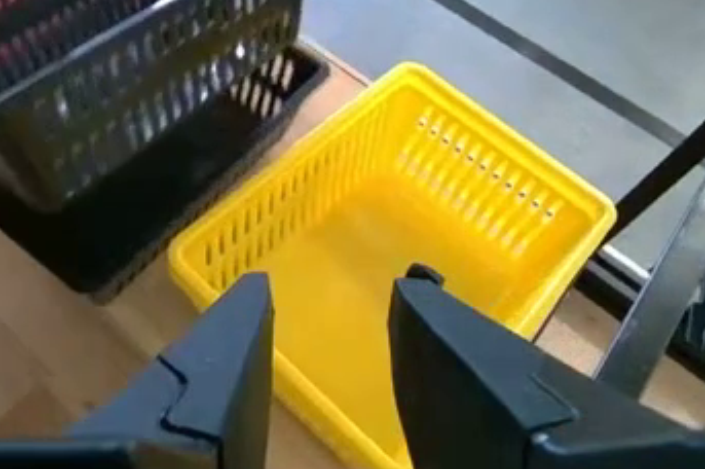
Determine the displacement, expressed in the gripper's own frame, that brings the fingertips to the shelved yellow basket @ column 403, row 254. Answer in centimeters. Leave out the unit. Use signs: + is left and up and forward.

[-5.4, -9.0, 20.0]

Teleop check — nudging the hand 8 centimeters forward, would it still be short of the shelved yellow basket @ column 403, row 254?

yes

